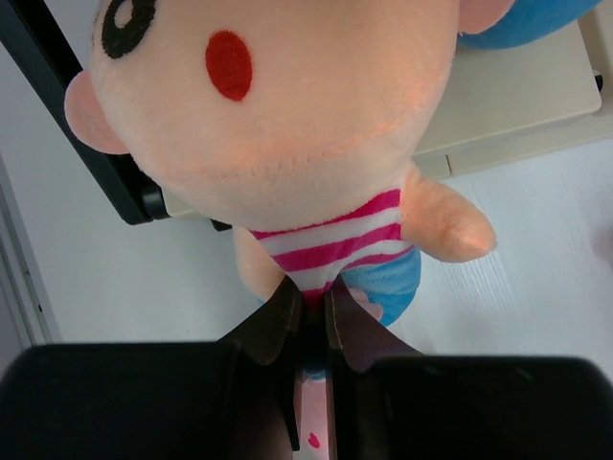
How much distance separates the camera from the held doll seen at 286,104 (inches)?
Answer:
3.0 inches.
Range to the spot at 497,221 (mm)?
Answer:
423 millimeters.
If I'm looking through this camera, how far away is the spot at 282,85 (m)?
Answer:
0.076 meters.
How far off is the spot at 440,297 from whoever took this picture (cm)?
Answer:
42.1 centimeters.
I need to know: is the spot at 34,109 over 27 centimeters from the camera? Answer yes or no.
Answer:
Yes.
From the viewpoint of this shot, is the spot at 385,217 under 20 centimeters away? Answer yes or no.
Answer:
Yes.
